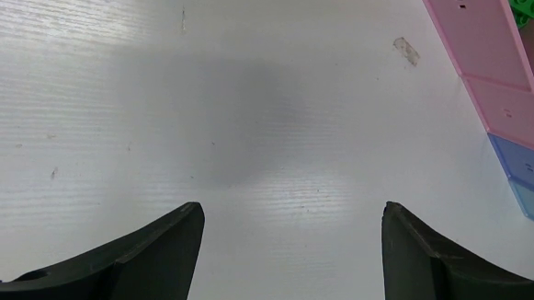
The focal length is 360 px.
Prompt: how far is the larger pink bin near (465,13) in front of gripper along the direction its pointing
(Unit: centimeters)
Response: 16.6 cm forward.

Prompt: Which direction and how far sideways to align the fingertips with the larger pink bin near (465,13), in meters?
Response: Around 0.125 m right.

